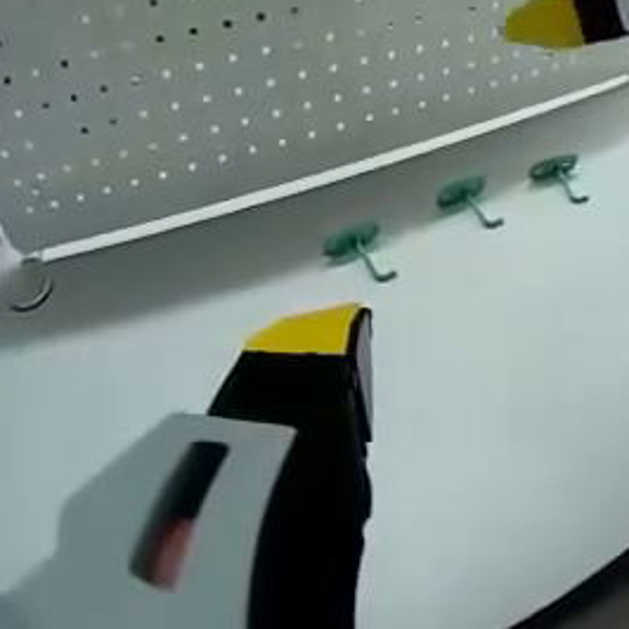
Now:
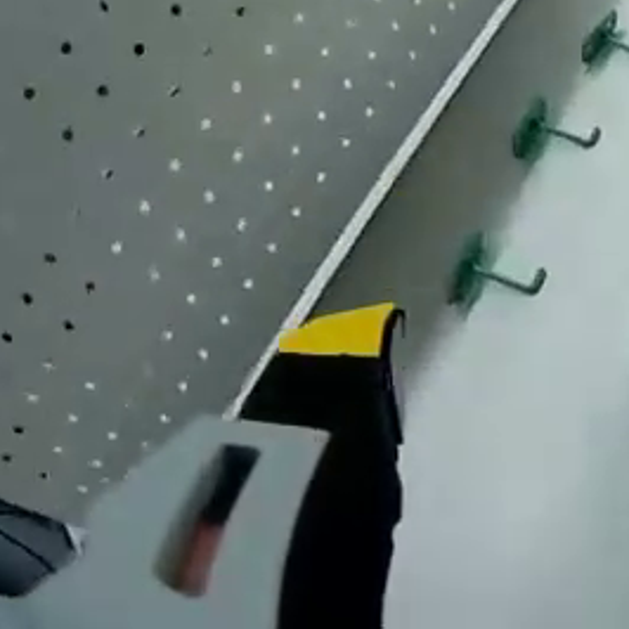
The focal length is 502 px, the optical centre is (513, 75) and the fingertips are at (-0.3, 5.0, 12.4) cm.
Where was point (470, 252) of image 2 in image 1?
[361, 235]
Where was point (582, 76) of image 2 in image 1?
[524, 186]
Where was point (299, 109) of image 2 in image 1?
[324, 84]
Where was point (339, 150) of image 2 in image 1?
[333, 127]
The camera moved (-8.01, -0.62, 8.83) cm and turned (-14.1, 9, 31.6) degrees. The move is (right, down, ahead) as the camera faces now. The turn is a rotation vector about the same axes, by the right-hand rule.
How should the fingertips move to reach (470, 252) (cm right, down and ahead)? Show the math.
Match in image 1: (361, 235)
Lens distortion: large, but it has little effect on this depth
With the camera's turn undone = (361, 235) rotated by (14.1, -9, -31.6) degrees = (361, 191)
Disparity in x = 361 - 470 = -109 px
Pixels from centre = 361 - 513 = -152 px
Depth = (focal length · move right - pixels from centre · move ahead) / disparity = (502 · (-8.01) - (-152) · 8.83) / (-109) = (-4021.02 - (-1342.16)) / (-109) = -2678.86 / (-109) = 24.6 cm
Right of the camera ≈ -2.2 cm
Down from the camera ≈ 9.1 cm
From the fingertips = (right, down, depth) - fingertips = (-2.2, 9.1, 24.6) - (-0.3, 5.0, 12.4) = (-1.9, 4.1, 12.2) cm
Between the fingers? no
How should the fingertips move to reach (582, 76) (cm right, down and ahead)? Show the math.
Match in image 1: (524, 186)
Lens distortion: small
With the camera's turn undone = (524, 186) rotated by (14.1, -9, -31.6) degrees = (472, 66)
Disparity in x = 472 - 582 = -110 px
Pixels from centre = 472 - 513 = -41 px
Depth = (focal length · move right - pixels from centre · move ahead) / disparity = (502 · (-8.01) - (-41) · 8.83) / (-110) = (-4021.02 - (-362.03)) / (-110) = -3658.99 / (-110) = 33.3 cm
Right of the camera = (x - centre x) · depth / focal length = (582 - 513) · 33.3 / 502 = 4.6 cm
Down from the camera = (y - centre y) · depth / focal length = (76 - 75) · 33.3 / 502 = 0.1 cm
From the fingertips = (right, down, depth) - fingertips = (4.6, 0.1, 33.3) - (-0.3, 5.0, 12.4) = (4.9, -4.9, 20.9) cm
Between the fingers? no
